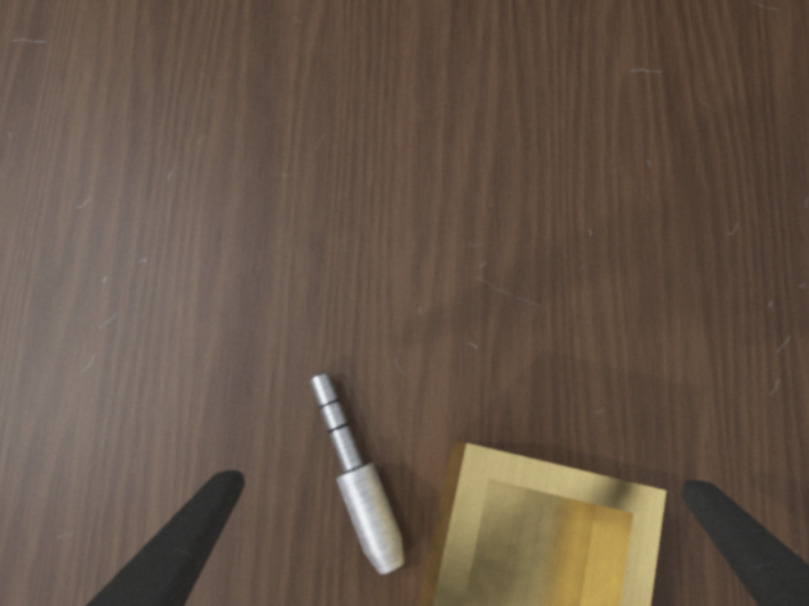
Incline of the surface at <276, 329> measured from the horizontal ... 0 deg
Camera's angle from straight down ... 12 deg
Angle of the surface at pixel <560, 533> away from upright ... 90 deg
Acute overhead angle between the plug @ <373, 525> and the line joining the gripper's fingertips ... 66 deg
